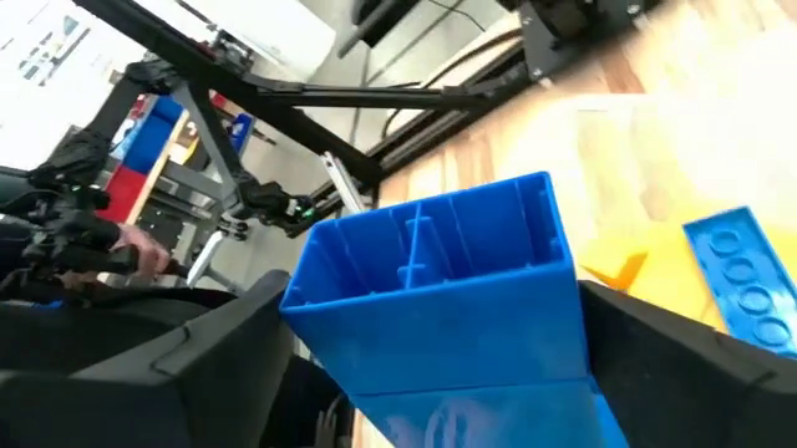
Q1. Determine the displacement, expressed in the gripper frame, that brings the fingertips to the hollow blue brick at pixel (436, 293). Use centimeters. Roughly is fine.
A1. Left 0 cm, up 1 cm, back 2 cm.

